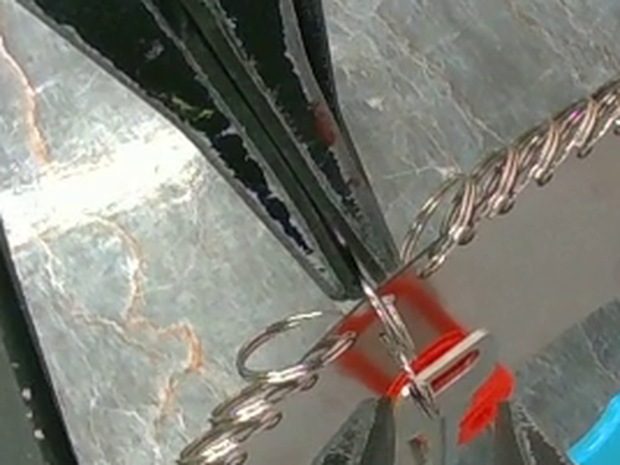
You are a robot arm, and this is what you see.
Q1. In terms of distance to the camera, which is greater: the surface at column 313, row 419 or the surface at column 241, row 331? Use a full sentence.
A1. In this photo, of the surface at column 313, row 419 and the surface at column 241, row 331, the more distant one is the surface at column 241, row 331.

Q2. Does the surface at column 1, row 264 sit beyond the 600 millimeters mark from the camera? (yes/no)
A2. No

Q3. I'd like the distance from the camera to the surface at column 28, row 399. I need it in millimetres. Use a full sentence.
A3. The camera is separated from the surface at column 28, row 399 by 263 millimeters.

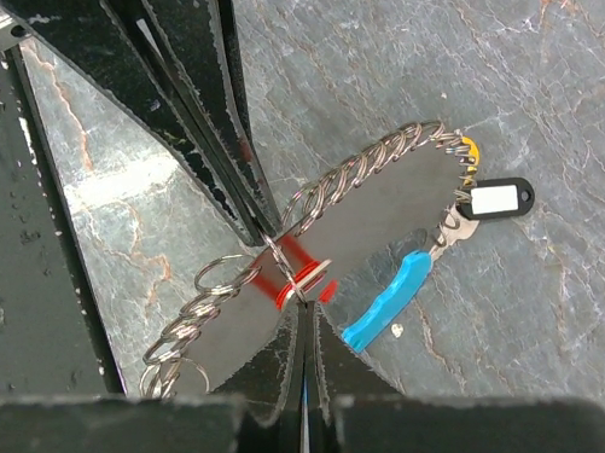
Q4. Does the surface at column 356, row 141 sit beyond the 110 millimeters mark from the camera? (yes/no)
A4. Yes

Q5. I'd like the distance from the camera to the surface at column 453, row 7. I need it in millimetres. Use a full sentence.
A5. The camera is separated from the surface at column 453, row 7 by 277 millimeters.

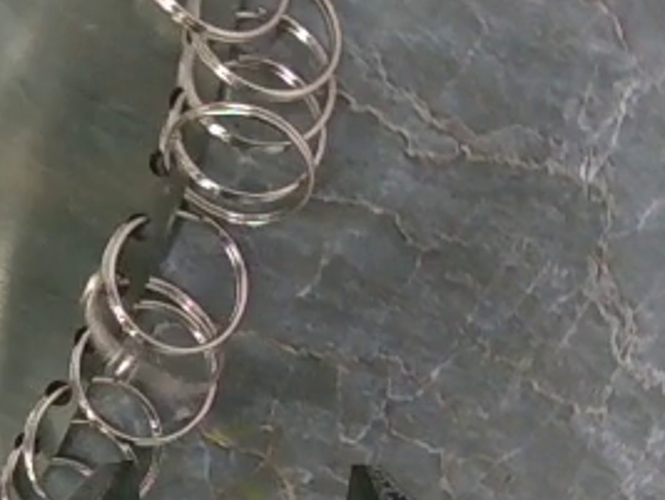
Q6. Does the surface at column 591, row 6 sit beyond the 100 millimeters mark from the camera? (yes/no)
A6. Yes

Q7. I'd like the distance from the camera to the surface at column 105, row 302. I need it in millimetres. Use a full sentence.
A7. The camera is separated from the surface at column 105, row 302 by 150 millimeters.

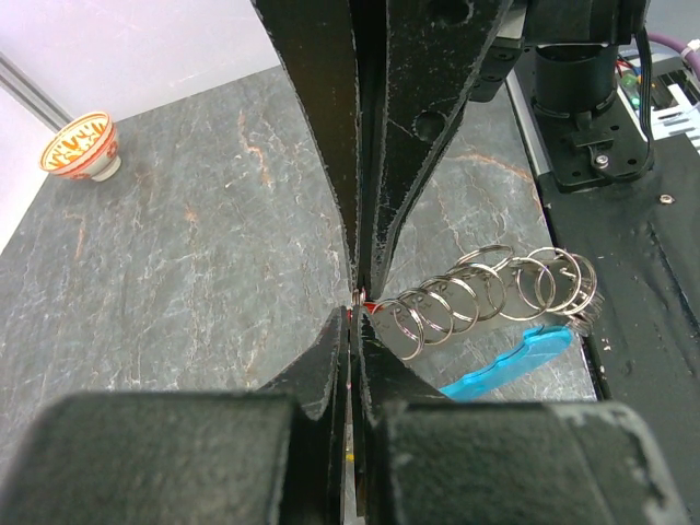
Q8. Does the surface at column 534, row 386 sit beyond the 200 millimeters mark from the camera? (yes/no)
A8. Yes

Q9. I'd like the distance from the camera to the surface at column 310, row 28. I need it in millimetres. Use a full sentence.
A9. The camera is separated from the surface at column 310, row 28 by 88 millimeters.

